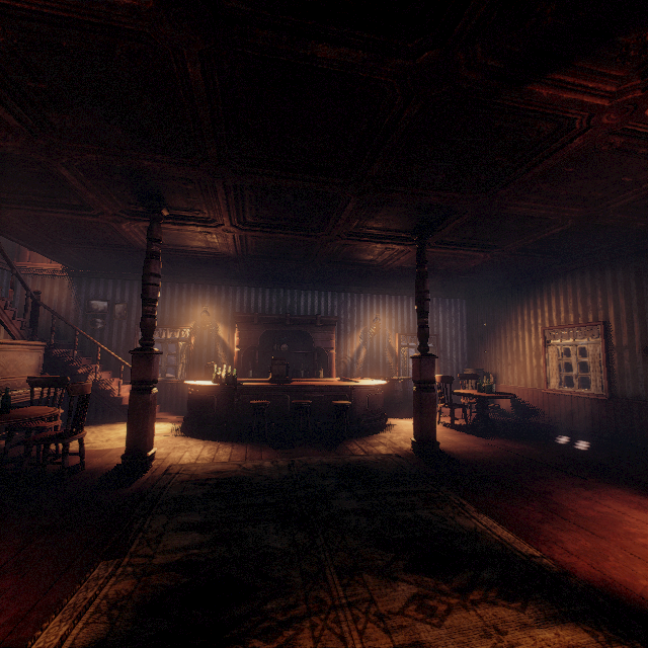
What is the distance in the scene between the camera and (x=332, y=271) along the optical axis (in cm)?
893

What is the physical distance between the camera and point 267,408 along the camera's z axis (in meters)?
7.09

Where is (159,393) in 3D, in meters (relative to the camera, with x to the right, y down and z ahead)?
(-4.70, 1.98, 9.25)

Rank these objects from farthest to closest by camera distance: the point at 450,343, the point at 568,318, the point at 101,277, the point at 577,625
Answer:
1. the point at 450,343
2. the point at 101,277
3. the point at 568,318
4. the point at 577,625

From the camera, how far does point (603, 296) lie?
7.01 m

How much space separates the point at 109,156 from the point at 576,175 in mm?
5802

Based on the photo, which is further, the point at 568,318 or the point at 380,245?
the point at 568,318

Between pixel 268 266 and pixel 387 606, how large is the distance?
24.6 ft

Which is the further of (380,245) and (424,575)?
(380,245)

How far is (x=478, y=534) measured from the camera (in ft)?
9.47

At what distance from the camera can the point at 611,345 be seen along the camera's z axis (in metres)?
6.84

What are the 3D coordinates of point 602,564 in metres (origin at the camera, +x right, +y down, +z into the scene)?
(2.20, 1.90, 2.55)

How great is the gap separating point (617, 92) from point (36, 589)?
19.6 ft

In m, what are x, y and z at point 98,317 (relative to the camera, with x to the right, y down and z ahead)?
(-6.37, -0.19, 9.16)

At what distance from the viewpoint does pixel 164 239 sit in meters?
6.63

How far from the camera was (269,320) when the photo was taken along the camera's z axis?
970 centimetres

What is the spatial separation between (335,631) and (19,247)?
38.1ft

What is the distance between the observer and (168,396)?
30.5 ft

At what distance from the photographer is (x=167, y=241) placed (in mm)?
6746

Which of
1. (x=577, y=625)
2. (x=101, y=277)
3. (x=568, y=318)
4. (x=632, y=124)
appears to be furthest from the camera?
(x=101, y=277)

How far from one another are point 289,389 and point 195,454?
8.12 feet

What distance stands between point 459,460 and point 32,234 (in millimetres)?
8975

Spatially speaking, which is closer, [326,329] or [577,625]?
[577,625]
